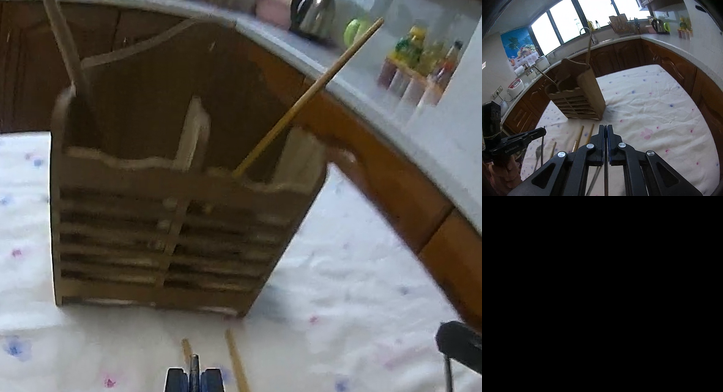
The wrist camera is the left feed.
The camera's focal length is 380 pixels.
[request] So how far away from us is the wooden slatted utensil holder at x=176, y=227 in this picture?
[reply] 197 mm
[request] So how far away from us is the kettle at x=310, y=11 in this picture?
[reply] 1308 mm
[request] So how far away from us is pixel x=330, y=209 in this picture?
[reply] 452 mm
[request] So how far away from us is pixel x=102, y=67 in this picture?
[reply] 191 mm
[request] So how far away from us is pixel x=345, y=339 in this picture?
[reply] 283 mm
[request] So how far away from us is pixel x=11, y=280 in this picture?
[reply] 217 mm
